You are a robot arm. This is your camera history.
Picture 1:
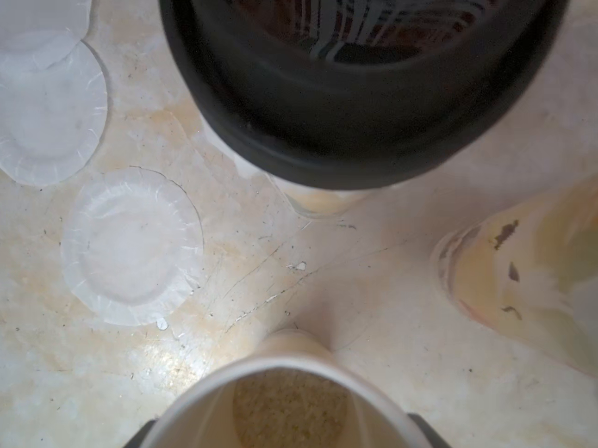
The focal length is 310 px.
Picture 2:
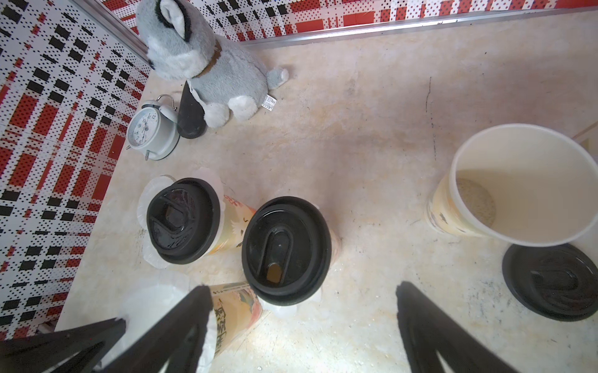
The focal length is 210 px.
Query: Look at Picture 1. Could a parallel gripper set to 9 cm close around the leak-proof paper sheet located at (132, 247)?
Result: No
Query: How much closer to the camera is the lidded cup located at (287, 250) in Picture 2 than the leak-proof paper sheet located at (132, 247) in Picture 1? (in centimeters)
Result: 6.7
